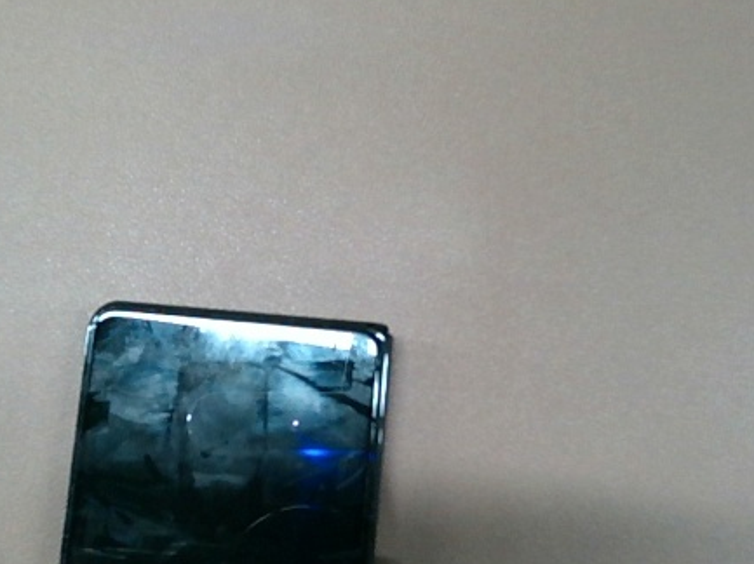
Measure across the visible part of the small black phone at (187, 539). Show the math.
Physical span ≈ 7.1 cm
Endpoints: (64, 529), (371, 556)
Apparent span = sqrt((371 - 64)^2 + (556 - 529)^2) = 308 px
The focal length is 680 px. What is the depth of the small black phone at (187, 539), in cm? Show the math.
Distance = focal length * physical span / apparent span = 680 * 7.1 / 308 = 15.7 cm
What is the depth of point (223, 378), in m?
0.158
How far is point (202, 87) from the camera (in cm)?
17.5
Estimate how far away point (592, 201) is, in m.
0.166
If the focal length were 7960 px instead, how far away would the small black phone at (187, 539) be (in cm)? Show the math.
Distance = focal length * physical span / apparent span = 7960 * 7.1 / 308 = 183.5 cm
